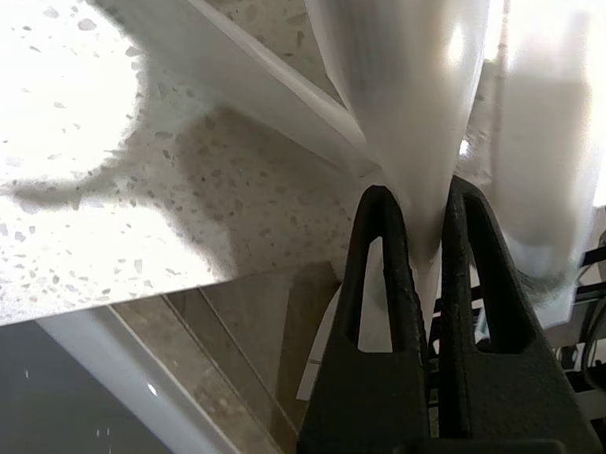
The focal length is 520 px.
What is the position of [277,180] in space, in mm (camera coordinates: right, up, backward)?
(-7, 15, -163)

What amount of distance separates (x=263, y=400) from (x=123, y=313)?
0.967 ft

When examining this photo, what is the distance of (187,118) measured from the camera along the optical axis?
15.2 cm

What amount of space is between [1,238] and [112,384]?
432 millimetres

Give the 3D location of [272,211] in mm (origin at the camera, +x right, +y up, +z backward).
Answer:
(-9, 5, -171)

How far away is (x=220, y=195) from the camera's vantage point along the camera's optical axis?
169 millimetres

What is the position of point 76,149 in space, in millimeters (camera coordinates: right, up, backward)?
(-66, 23, -163)

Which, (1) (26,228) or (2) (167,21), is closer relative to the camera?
(2) (167,21)

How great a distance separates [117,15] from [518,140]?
0.363 ft

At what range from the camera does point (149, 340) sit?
574 millimetres

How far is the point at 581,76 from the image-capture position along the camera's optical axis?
12.3cm

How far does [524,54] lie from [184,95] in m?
0.09

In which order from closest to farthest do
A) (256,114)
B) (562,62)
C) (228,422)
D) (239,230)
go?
1. (562,62)
2. (256,114)
3. (239,230)
4. (228,422)

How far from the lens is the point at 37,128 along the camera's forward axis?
0.522 ft

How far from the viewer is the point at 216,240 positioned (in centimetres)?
18.2

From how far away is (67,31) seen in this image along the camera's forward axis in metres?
0.14

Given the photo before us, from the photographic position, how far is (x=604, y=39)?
119 mm

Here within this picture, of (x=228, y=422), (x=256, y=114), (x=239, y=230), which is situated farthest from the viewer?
(x=228, y=422)

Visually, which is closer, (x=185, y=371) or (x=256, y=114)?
(x=256, y=114)

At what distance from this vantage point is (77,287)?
0.666 ft

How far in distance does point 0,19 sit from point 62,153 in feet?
0.13

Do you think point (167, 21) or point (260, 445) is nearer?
point (167, 21)
